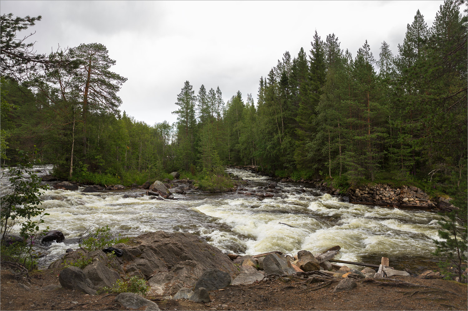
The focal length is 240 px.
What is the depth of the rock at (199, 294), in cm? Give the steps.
Endpoints: (189, 298), (210, 298)
Actual size ≈ 39.9 cm
Size in the image = 210 − 189 = 21 px
Depth = focal length × actual size / size in the image = 240 × 39.9 / 21 = 456.0 cm
